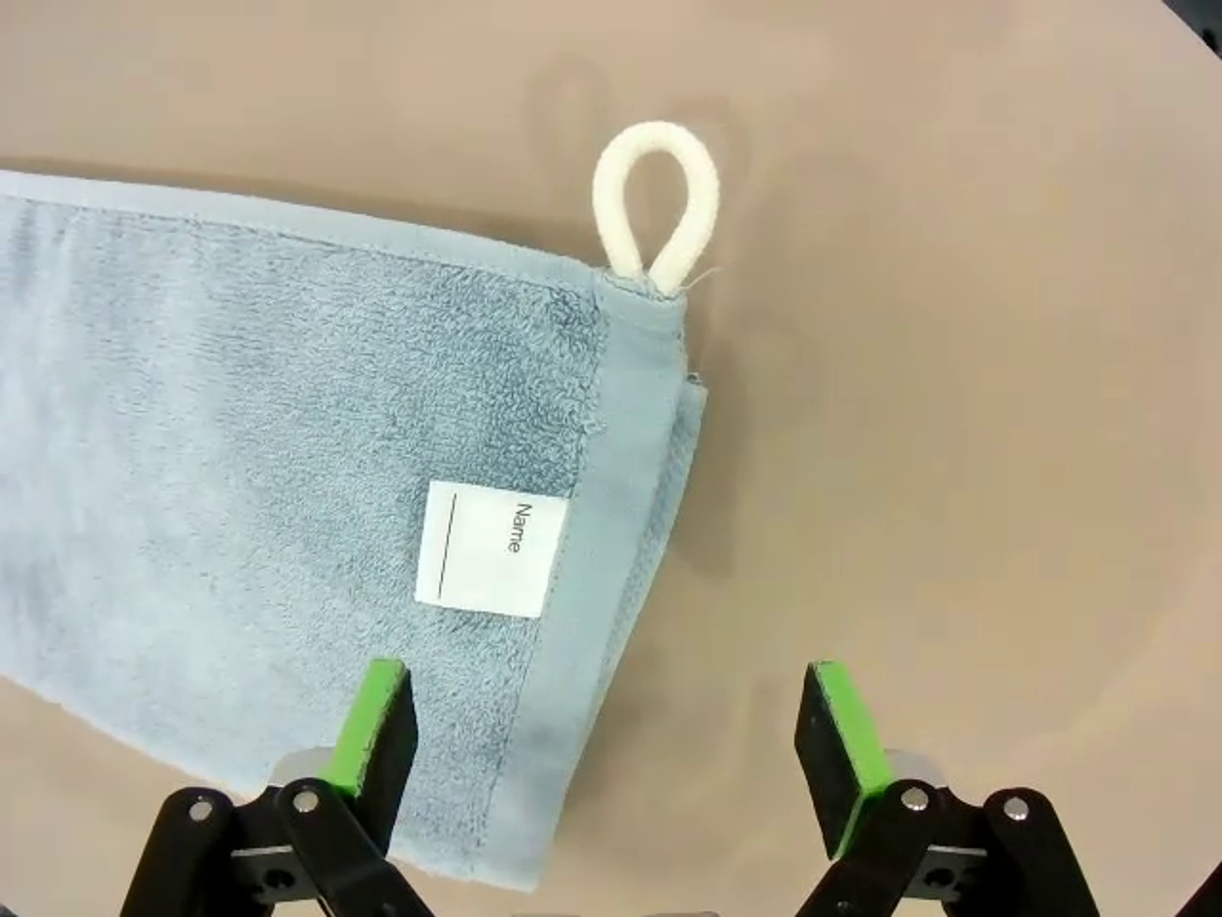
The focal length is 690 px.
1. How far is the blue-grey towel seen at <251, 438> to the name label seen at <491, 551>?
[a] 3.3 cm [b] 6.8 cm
b
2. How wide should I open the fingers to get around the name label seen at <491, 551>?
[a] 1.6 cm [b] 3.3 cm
b
